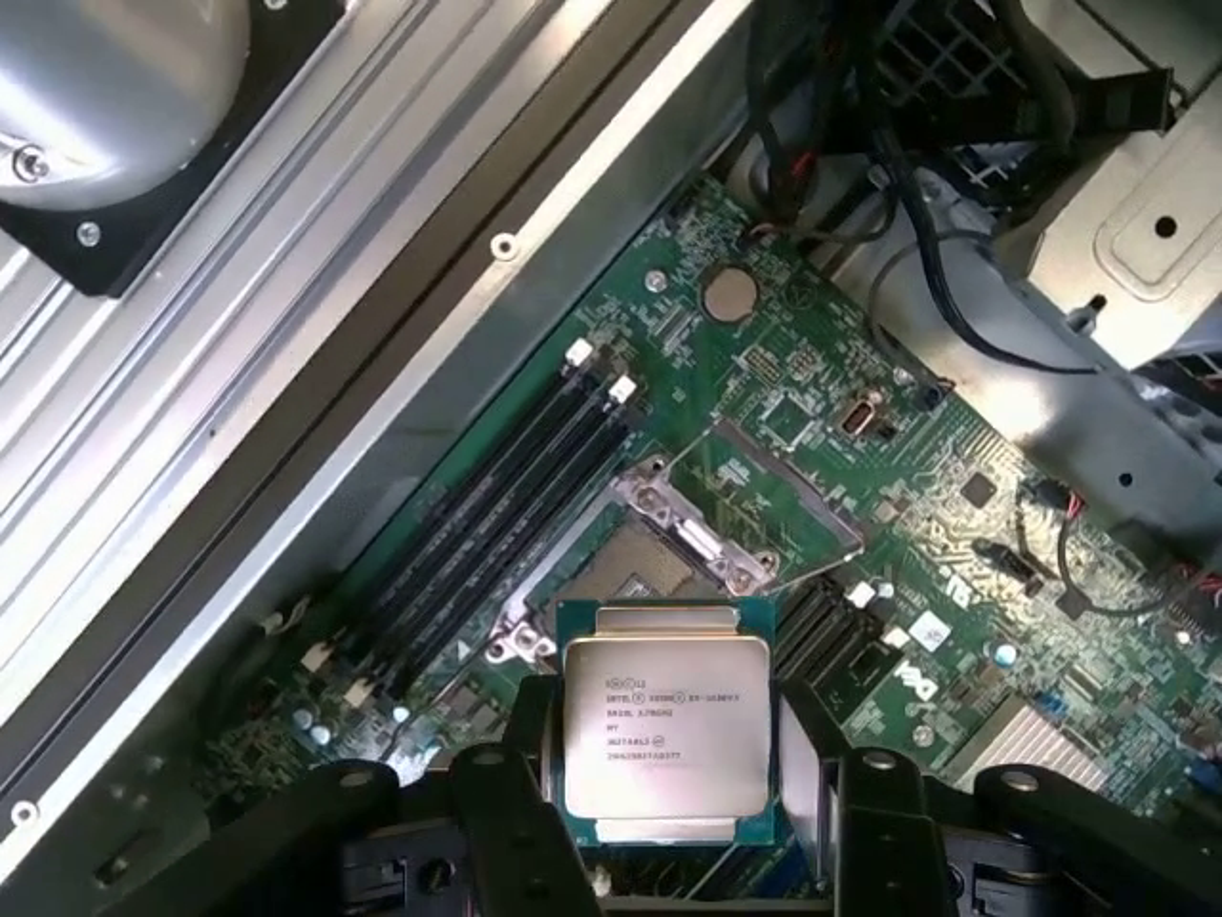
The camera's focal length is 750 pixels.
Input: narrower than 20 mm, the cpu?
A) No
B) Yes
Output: A
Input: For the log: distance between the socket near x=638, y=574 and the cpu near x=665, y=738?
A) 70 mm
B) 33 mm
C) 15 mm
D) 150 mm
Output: D
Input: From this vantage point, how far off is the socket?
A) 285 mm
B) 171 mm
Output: A
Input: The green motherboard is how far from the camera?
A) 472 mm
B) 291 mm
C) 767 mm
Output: B
